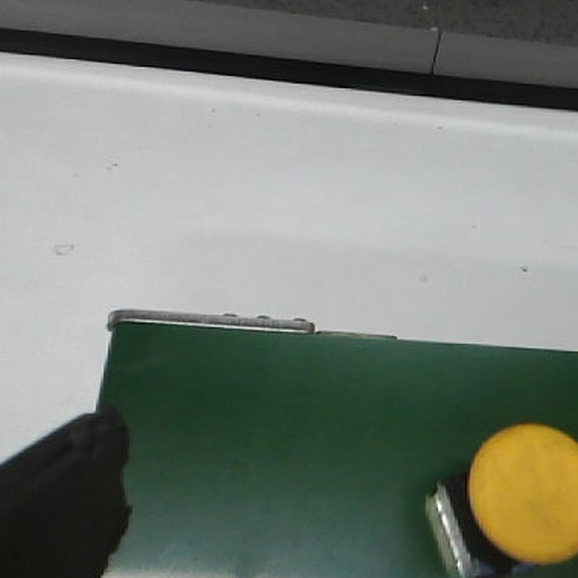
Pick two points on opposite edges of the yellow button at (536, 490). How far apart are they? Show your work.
Physical size ≈ 4.2 cm
Edge pixels: (536, 425), (536, 563)
Size in pixels = 563 − 425 = 138 px
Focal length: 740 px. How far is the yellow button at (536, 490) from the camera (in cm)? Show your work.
Depth = focal length × physical size ÷ size in pixels = 740 × 4.2 ÷ 138 = 22.5 cm
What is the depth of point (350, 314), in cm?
36.9
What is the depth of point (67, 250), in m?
0.368
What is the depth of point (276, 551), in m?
0.257
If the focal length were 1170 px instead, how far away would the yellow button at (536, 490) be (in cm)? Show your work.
Depth = focal length × physical size ÷ size in pixels = 1170 × 4.2 ÷ 138 = 35.6 cm
